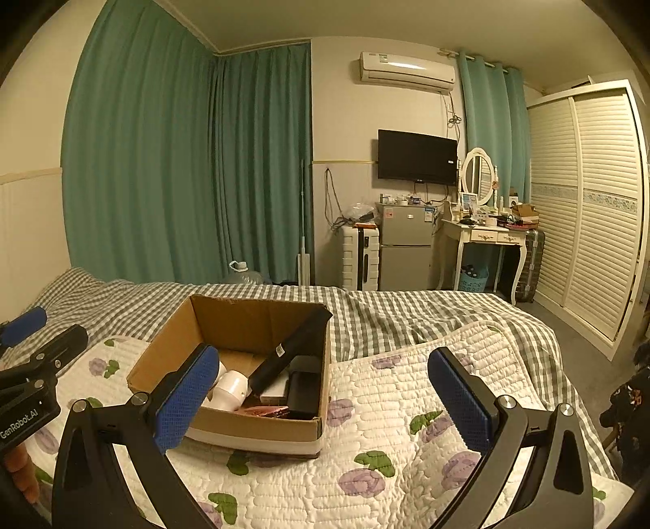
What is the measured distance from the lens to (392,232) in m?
1.751

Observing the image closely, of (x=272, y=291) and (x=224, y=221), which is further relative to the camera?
(x=224, y=221)

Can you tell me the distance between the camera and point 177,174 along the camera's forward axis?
1.466 metres

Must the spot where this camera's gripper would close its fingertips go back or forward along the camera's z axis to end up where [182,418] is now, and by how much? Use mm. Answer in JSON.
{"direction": "back", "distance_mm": 61}

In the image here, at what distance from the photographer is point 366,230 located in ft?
5.645

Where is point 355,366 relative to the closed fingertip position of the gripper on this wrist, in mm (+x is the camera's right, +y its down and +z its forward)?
(46, 106, 237)

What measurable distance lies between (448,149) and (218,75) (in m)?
2.256

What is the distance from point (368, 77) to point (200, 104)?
145.7 centimetres

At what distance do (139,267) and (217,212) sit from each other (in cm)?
109.7

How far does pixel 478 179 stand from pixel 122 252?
2.692 m

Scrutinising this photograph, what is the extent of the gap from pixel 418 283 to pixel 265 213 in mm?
1448

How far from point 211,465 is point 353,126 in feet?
7.399

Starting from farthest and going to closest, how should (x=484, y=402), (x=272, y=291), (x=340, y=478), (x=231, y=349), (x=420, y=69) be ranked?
(x=420, y=69), (x=272, y=291), (x=231, y=349), (x=340, y=478), (x=484, y=402)

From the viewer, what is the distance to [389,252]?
179.2 cm

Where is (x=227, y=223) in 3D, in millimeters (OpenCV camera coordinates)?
(-911, -469, 2195)

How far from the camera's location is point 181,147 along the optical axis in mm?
1458

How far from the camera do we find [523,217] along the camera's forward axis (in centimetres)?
159.9

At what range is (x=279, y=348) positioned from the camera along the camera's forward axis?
0.310 m

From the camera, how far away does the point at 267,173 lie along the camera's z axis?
2.049 m

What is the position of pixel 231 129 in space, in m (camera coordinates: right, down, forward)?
(-0.863, -1.327, 1.930)

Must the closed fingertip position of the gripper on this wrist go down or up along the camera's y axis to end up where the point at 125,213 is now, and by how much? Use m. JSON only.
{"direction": "up", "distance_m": 0.363}

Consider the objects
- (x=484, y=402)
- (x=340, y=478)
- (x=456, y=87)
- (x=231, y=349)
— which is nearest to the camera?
(x=484, y=402)

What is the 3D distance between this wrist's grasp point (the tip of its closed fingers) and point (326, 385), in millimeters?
142

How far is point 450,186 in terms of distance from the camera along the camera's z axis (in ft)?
6.354

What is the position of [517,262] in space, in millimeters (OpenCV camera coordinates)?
(1680, -94, 1716)

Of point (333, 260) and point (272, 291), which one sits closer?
point (272, 291)

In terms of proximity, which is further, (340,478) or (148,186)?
(148,186)
